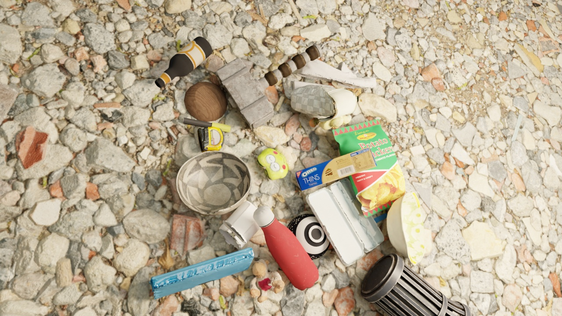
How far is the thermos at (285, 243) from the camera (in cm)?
95.5
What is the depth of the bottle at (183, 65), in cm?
106.8
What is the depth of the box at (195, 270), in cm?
91.1
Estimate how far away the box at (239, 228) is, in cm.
94.8
